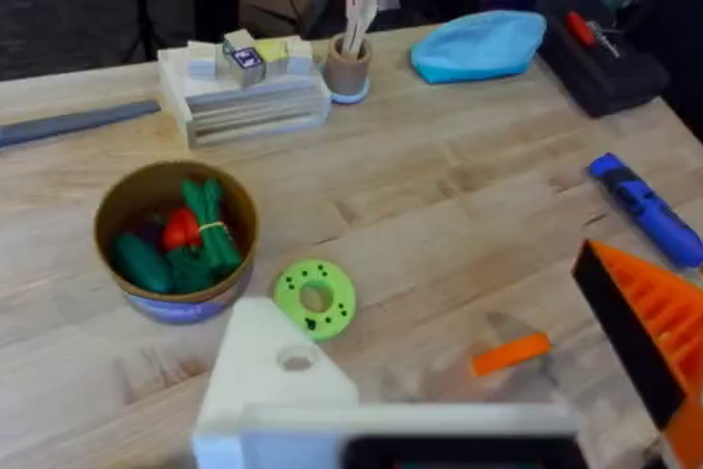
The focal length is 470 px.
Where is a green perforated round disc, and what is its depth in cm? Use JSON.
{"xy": [311, 272], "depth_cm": 51.4}
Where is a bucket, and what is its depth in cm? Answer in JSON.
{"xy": [146, 193], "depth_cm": 45.5}
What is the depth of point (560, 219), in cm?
67.3
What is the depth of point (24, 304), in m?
0.445
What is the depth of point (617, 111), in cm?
81.6
